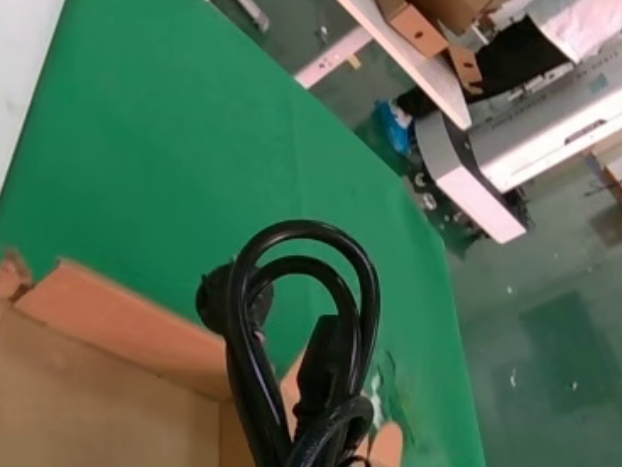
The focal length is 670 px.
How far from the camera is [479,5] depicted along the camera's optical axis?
1.283 meters

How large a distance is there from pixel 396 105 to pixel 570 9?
0.802m

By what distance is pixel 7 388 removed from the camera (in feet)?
1.102

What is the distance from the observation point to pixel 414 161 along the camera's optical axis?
305.8cm

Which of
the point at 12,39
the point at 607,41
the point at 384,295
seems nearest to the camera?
the point at 12,39

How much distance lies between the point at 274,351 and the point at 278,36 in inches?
92.31

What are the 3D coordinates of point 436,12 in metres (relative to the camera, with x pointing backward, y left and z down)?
(-1.340, -0.246, -0.436)

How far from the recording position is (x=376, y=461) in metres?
0.581

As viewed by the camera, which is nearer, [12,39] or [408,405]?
[12,39]

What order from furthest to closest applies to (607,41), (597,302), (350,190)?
(597,302)
(607,41)
(350,190)

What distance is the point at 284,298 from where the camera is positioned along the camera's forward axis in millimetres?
595

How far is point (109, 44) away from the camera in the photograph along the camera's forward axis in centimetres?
56.3

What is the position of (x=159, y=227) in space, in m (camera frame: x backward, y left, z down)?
(-0.504, 0.117, -0.005)

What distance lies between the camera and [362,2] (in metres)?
1.245

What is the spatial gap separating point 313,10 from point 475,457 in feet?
9.177

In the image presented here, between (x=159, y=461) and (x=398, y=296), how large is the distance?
440mm

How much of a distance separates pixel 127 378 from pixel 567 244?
5.186m

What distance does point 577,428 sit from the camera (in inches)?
140.89

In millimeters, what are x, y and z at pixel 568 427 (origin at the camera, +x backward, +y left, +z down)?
(-3506, -1320, 999)

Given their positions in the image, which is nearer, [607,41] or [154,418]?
[154,418]

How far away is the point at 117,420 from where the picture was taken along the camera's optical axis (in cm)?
38.4

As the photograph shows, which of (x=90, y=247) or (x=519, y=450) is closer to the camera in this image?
(x=90, y=247)

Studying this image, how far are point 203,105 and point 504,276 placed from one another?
3.443m
